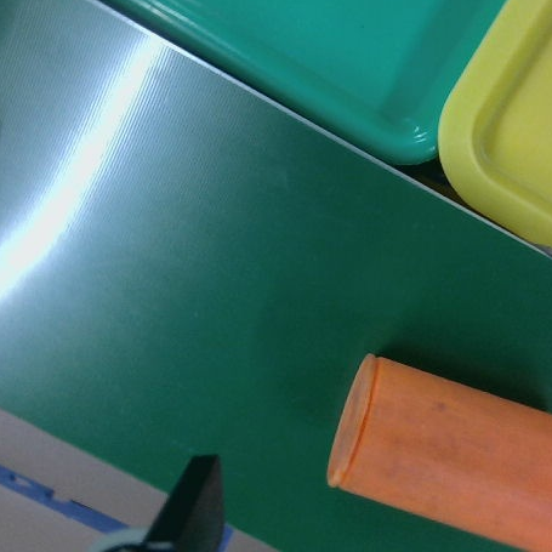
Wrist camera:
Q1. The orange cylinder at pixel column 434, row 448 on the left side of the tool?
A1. No.

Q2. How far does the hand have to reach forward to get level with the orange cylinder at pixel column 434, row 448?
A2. 1.9 centimeters forward.

